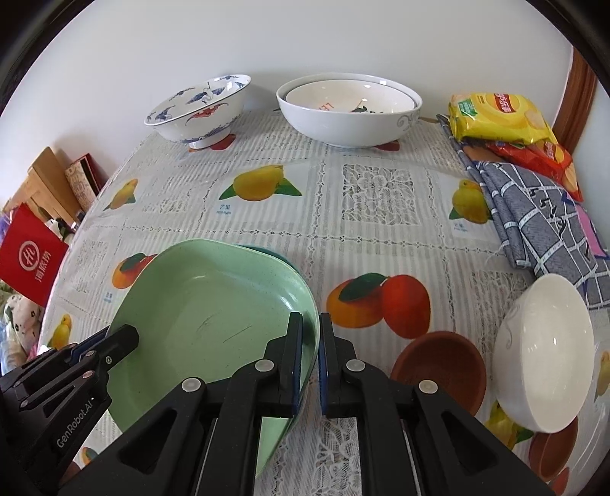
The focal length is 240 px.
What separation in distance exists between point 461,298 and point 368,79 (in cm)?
35.6

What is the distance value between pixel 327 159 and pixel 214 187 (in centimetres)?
13.8

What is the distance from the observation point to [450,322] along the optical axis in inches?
6.32

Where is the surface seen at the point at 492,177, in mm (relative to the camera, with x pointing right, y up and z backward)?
(206, 94, -195)

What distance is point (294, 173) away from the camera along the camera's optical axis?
9.78 inches

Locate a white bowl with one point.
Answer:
(541, 355)

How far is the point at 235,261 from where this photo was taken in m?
0.157

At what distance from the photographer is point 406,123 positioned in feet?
0.727

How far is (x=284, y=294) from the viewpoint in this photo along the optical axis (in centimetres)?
15.4

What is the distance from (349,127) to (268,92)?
0.248m

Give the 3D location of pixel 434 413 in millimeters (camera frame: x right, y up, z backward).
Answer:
(36, -44, -51)

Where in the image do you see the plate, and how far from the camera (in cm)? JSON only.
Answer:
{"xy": [206, 317], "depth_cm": 15.0}

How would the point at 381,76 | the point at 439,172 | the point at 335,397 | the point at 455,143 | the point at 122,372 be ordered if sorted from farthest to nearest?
the point at 381,76 → the point at 455,143 → the point at 439,172 → the point at 122,372 → the point at 335,397

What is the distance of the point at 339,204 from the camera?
0.229 m

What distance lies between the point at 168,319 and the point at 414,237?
0.725ft

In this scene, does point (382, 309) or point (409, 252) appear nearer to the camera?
point (382, 309)

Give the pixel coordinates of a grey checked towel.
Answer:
(534, 218)

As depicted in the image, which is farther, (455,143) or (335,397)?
(455,143)

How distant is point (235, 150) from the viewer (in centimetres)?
30.0

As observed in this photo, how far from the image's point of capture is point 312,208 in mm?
228
